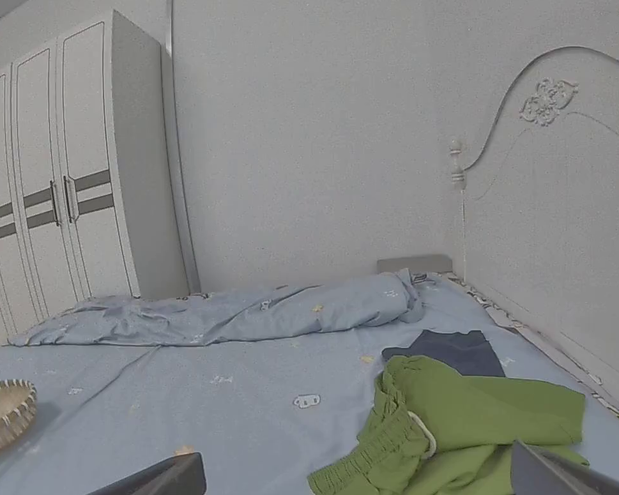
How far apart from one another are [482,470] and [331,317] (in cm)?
64.5

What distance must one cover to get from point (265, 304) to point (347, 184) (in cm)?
107.4

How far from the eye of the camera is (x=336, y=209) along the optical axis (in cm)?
192.0

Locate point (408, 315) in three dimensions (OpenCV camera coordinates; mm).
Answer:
(281, 190, 901)

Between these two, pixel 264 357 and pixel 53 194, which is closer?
pixel 264 357

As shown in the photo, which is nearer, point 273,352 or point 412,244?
point 273,352

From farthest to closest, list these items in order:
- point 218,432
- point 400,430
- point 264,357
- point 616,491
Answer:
1. point 264,357
2. point 218,432
3. point 400,430
4. point 616,491

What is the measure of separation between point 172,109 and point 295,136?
31.33 inches

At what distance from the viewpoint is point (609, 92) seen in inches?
15.56

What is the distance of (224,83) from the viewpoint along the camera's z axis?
1904mm

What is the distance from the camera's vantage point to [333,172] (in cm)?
189.7

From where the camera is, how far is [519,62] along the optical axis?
673mm

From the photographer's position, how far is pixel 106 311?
112.4 cm

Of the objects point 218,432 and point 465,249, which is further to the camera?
point 465,249

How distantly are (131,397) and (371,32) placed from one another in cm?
206.8

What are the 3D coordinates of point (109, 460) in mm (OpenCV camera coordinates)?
(-344, 337, 439)

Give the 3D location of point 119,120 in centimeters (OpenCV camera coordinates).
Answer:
(-95.0, -64.7, 152.6)

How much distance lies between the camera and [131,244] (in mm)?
1559

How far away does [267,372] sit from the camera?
710 millimetres

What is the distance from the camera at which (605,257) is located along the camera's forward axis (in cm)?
44.7

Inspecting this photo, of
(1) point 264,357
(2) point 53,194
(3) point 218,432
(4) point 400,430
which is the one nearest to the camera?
(4) point 400,430

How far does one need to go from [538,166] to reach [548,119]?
0.112m

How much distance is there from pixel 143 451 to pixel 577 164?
941 millimetres
